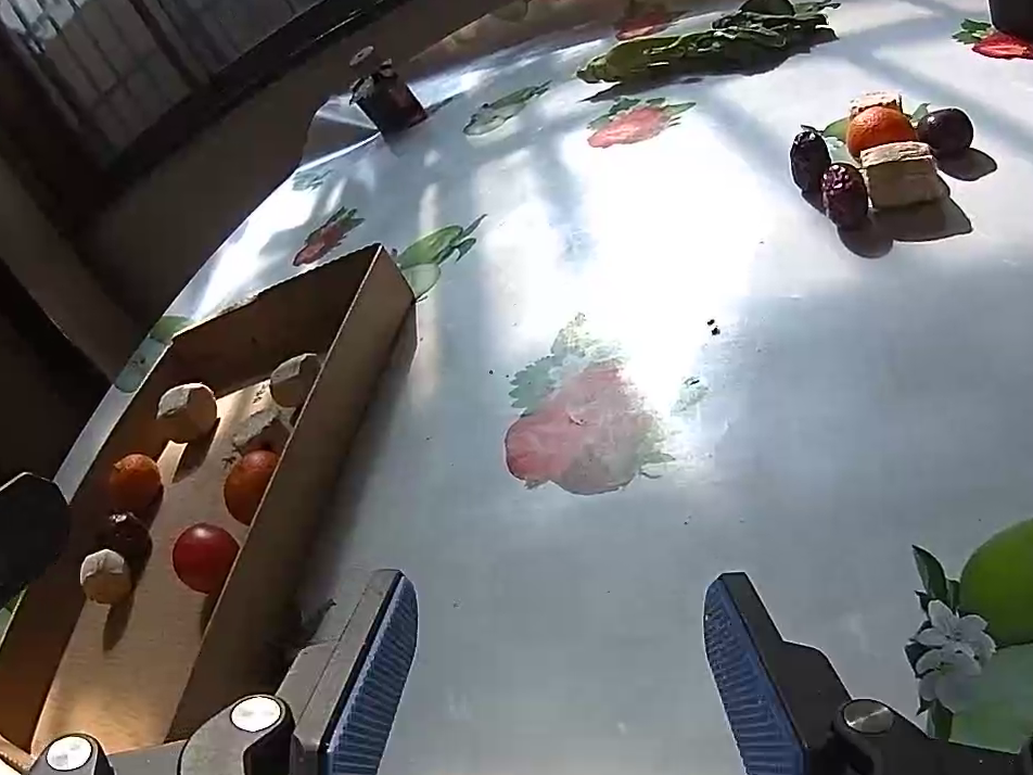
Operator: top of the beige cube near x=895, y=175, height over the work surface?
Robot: 2.4 centimeters
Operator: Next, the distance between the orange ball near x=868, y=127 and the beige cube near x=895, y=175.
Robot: 3.4 centimeters
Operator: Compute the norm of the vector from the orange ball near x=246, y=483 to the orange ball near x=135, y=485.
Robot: 13.5 centimeters
